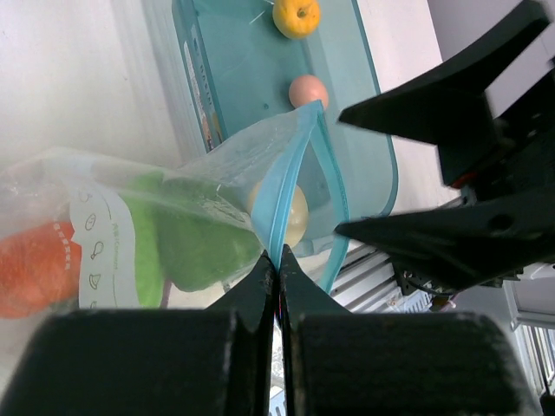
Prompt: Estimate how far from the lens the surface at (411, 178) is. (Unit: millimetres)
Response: Approx. 599 millimetres.

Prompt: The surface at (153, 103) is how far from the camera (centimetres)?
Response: Approx. 34.7 centimetres.

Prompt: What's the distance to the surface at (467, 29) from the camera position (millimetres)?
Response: Approx. 724 millimetres.

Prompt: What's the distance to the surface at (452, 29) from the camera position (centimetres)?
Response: Approx. 74.5 centimetres.

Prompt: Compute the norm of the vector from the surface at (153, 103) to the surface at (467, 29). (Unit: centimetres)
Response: Approx. 71.3 centimetres.

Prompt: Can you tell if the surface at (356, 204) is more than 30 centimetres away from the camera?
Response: Yes.

